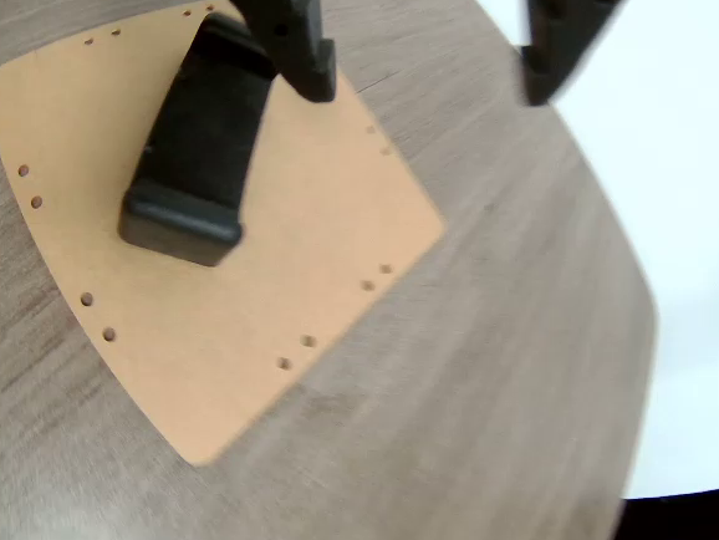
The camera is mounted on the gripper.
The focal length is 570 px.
I'd like to know the distance between the surface at (11, 144) and the surface at (26, 96). In centimeters, please. Use a full sentence.
A string stretched from the surface at (11, 144) to the surface at (26, 96) would measure 2.2 centimetres.

what is distance of the surface at (11, 144) to the camera
In centimeters, please. Use a full sentence.
In camera coordinates, the surface at (11, 144) has a depth of 16.3 centimetres.

Report the depth value at the surface at (23, 388). In centimeters, please. Use a full sentence.
In this image, the depth of the surface at (23, 388) is roughly 14.4 centimetres.

I want to know how far the surface at (26, 353) is from the surface at (1, 139). In centimeters, please. Use a full sentence.
The 3D distance between the surface at (26, 353) and the surface at (1, 139) comes to 7.5 centimetres.

